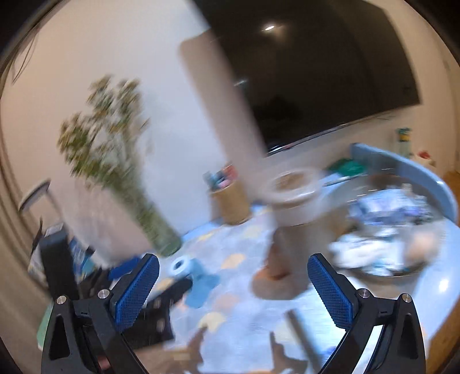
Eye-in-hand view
Determine whether the pen holder is wider than 0.2 m. Reply YES or NO.
NO
Depth to the pen holder, please. In m, please. Just the number.
0.463
